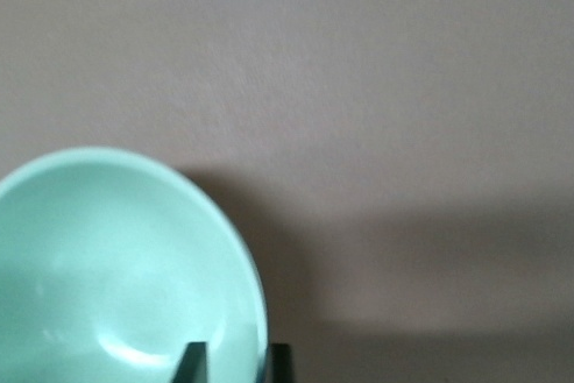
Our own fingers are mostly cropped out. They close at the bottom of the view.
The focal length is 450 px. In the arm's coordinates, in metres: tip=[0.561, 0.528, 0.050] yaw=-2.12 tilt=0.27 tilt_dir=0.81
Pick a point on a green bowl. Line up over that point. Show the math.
Green bowl: at (92, 274)
Spot straight below the gripper: (251, 355)
Offset right in the picture ~ -0.080 m
Offset up in the picture ~ 0.027 m
Picture right, in the arm's axes = (cos(yaw), sin(yaw)) = (cos(-2.12), sin(-2.12)) = (-0.522, -0.853)
Picture up, in the arm's axes = (-sin(yaw), cos(yaw)) = (0.853, -0.522)
Move = offset right * picture right + offset up * picture up = -0.080 * (-0.522, -0.853) + 0.027 * (0.853, -0.522) = (0.065, 0.054) m
New position = tip + move = (0.561, 0.528) + (0.065, 0.054) = (0.626, 0.582) m
Distance to move = sqrt(0.065**2 + 0.054**2) = 0.085 m
Lined up already (within 0.02 m)? 0.085 >= 0.02, so no
